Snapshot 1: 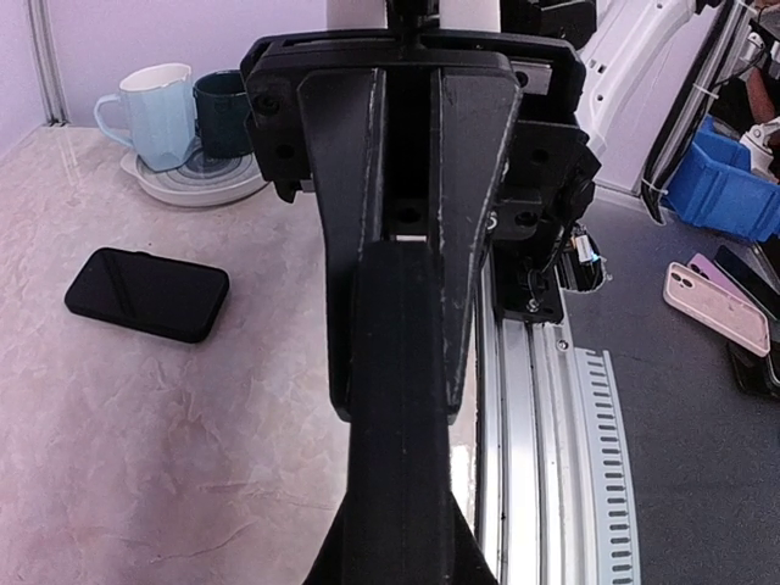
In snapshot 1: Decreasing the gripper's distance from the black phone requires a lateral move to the left.
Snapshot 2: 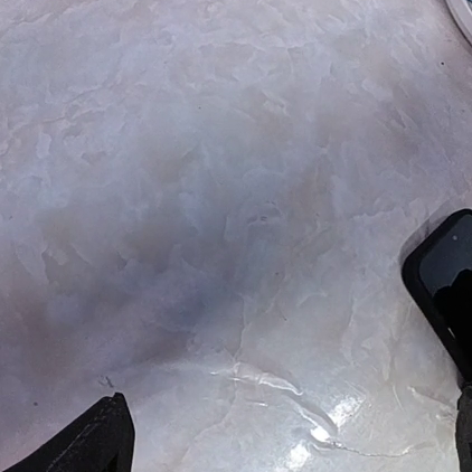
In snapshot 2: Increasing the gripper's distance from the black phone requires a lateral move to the left.
